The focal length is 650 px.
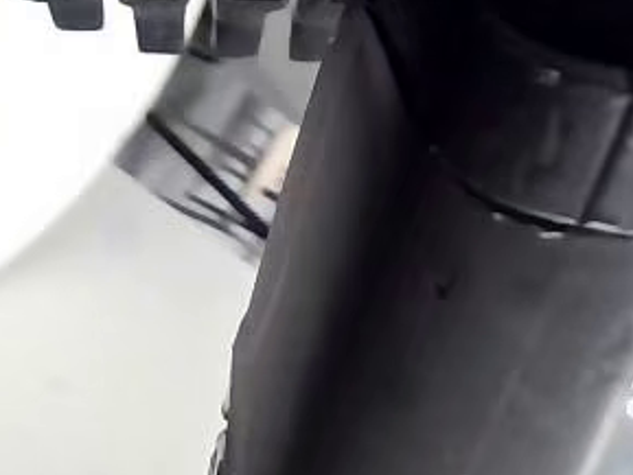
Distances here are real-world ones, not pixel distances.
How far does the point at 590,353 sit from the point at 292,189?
0.097ft

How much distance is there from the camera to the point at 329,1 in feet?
0.402

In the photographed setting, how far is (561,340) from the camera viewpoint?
5.0cm

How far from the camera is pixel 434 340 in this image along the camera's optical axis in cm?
5.1

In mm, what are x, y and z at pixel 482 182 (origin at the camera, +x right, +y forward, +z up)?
(11, 45, 4)

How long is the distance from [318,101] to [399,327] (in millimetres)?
21

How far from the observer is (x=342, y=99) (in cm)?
5.3

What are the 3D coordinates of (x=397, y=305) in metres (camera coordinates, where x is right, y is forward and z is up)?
(0.006, 0.051, -0.005)

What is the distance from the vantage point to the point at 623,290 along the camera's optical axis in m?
0.048

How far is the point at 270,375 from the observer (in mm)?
66

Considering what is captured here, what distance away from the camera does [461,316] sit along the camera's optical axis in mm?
49

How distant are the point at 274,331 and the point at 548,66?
0.118 ft

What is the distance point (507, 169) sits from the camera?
1.75 inches

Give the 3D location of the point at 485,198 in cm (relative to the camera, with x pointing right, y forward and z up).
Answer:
(1.1, 4.5, 0.3)

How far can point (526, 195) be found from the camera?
0.045 meters
